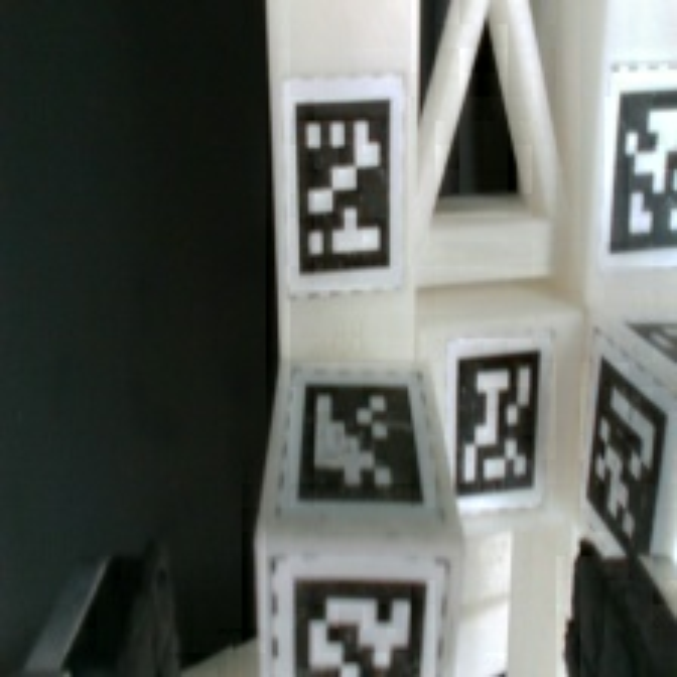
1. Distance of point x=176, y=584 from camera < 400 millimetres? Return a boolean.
True
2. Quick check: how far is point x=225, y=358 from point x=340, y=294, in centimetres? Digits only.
11.3
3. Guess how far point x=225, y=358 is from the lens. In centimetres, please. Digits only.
20.8
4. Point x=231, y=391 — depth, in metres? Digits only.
0.211
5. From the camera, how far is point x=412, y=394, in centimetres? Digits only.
9.6
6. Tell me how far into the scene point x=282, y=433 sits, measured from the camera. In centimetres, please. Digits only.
8.8
